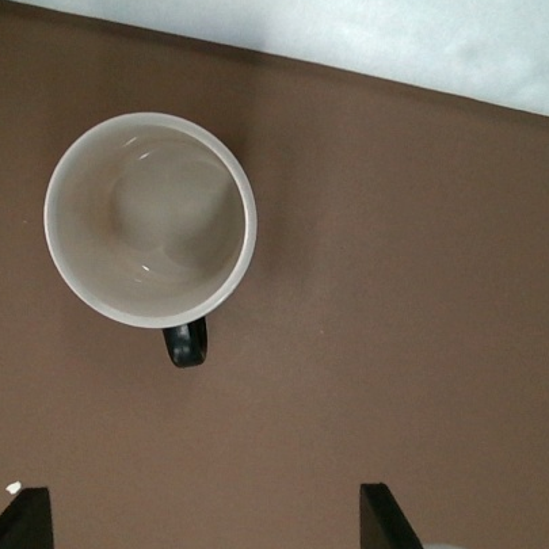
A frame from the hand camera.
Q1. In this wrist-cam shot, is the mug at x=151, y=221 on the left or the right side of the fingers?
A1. left

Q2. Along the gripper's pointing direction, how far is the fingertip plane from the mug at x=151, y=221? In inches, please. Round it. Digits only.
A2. 7

